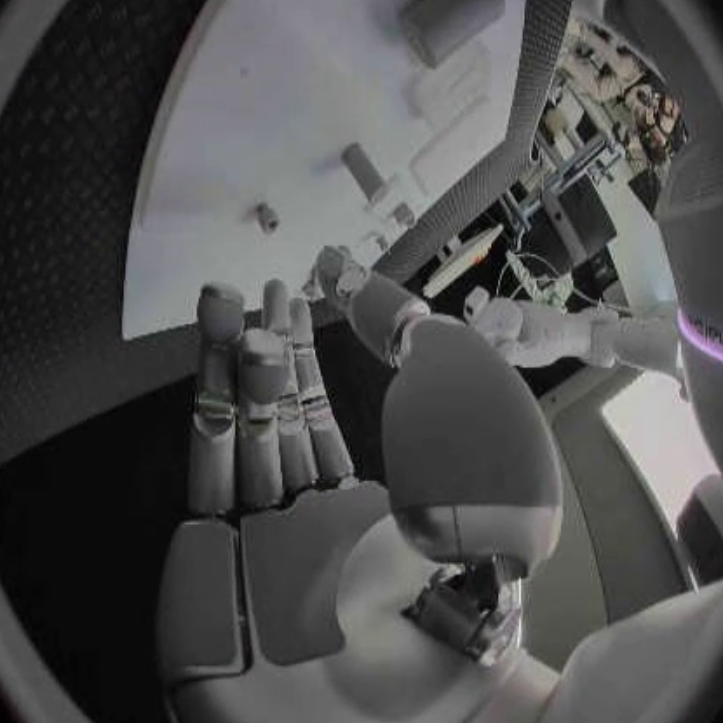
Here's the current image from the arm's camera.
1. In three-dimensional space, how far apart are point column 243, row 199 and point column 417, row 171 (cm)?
~20.0 cm
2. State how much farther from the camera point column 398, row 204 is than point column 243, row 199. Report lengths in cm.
~14.9 cm
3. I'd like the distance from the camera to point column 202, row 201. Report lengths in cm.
~10.3 cm
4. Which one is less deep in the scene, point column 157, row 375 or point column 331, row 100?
point column 331, row 100
